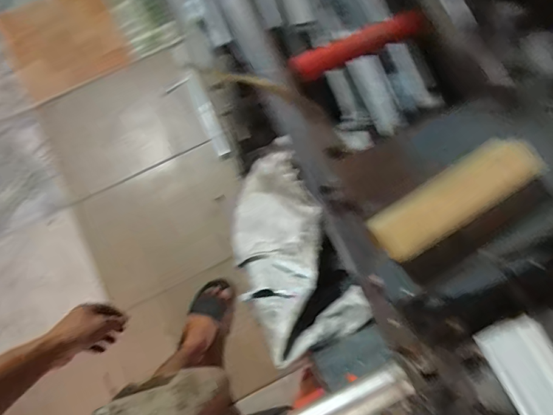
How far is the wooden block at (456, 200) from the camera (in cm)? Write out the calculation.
Opposite edges: (381, 246), (532, 146)
Real size ≈ 20.7 cm
Size in the image = √((532 − 381)² + (246 − 146)²) = 181 px
Focal length ≈ 420 px
Depth = focal length × real size ÷ size in the image = 420 × 20.7 ÷ 181 = 48.0 cm
